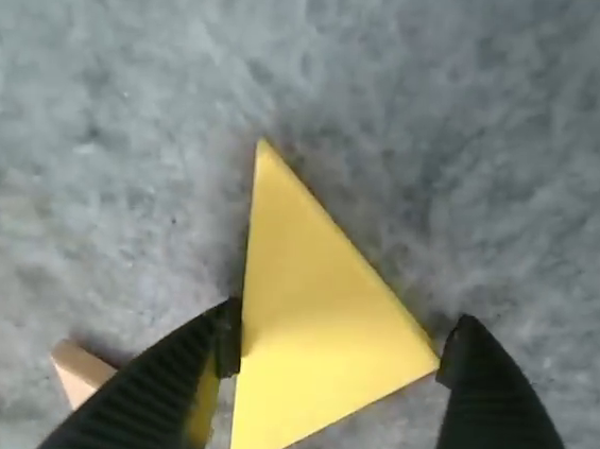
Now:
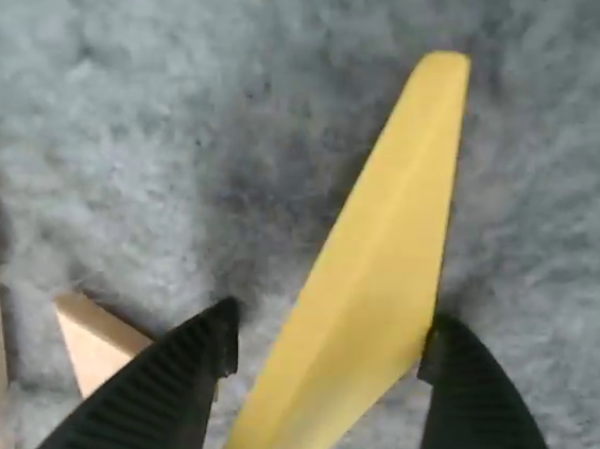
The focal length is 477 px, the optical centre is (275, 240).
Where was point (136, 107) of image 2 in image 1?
[126, 183]
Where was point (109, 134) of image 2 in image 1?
[98, 199]
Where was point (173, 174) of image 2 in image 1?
[147, 241]
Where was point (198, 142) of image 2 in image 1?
[173, 220]
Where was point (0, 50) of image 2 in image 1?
[17, 116]
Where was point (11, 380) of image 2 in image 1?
out of view
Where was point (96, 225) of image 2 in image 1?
[67, 271]
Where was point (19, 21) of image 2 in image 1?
[40, 98]
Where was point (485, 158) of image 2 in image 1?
[409, 276]
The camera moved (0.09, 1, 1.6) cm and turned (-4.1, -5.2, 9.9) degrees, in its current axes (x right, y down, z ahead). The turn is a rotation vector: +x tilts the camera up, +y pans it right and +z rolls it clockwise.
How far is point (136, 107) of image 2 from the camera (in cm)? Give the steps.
In image 1: (126, 183)
Lens distortion: small
Without the rotation = (126, 183) rotated by (4.1, 5.2, -9.9) degrees = (161, 173)
Disparity in y = 173 − 107 = 66 px
Pixels from centre = 173 − 240 = -67 px
Depth = (focal length × move down − pixels from centre × move ahead) / disparity = (477 × 1 − (-67) × 1.6) / 66 = (477 − (-107.2)) / 66 = 584.2 / 66 = 8.9 cm
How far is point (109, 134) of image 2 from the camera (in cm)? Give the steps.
In image 1: (98, 199)
Lens distortion: small
Without the rotation = (98, 199) rotated by (4.1, 5.2, -9.9) degrees = (137, 193)
Disparity in y = 193 − 134 = 59 px
Pixels from centre = 193 − 240 = -47 px
Depth = (focal length × move down − pixels from centre × move ahead) / disparity = (477 × 1 − (-47) × 1.6) / 59 = (477 − (-75.2)) / 59 = 552.2 / 59 = 9.4 cm
